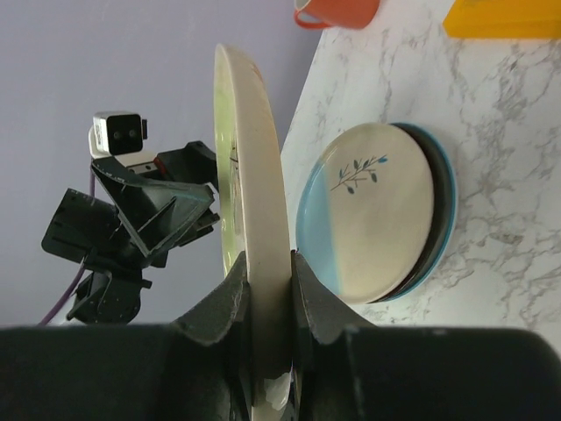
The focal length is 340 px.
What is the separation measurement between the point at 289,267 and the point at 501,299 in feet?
0.83

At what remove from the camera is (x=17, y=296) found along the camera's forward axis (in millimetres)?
674

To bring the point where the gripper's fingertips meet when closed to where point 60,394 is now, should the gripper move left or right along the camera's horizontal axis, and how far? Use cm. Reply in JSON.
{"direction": "left", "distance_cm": 1.8}

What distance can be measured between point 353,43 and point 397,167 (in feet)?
0.92

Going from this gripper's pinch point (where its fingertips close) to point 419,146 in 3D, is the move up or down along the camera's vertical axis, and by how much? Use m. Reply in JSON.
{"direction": "up", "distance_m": 0.083}

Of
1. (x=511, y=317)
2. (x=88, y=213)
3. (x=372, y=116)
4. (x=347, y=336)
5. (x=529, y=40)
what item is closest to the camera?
(x=347, y=336)

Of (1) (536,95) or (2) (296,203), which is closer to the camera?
(1) (536,95)

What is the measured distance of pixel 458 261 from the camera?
317 mm

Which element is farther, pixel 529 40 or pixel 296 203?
pixel 296 203

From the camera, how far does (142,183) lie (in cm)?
28.9

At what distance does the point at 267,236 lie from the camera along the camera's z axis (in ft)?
0.35

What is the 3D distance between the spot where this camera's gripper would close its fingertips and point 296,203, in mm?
457

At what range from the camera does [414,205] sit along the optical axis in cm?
32.7

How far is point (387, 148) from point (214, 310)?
1.075ft

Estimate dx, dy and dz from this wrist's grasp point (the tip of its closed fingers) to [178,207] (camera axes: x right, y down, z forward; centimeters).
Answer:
(-8.0, -2.4, 13.1)

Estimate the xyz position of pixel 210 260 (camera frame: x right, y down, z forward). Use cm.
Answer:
(-16.0, 11.5, 80.9)

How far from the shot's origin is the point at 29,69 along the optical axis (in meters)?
0.54

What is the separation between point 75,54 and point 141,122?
0.30 m

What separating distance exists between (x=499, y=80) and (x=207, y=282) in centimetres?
70.4

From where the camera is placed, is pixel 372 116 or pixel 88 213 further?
pixel 372 116

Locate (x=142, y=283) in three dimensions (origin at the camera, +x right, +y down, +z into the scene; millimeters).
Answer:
(-158, 84, 395)

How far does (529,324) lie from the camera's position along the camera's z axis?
25.7 cm

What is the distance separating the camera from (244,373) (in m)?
0.08

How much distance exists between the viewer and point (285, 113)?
0.72 m

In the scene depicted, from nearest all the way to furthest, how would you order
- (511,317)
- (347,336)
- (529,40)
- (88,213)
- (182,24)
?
(347,336), (511,317), (529,40), (88,213), (182,24)

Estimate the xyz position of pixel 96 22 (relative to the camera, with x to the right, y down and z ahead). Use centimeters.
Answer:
(-29.3, -30.4, 54.6)

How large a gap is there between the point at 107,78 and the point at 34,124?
143mm
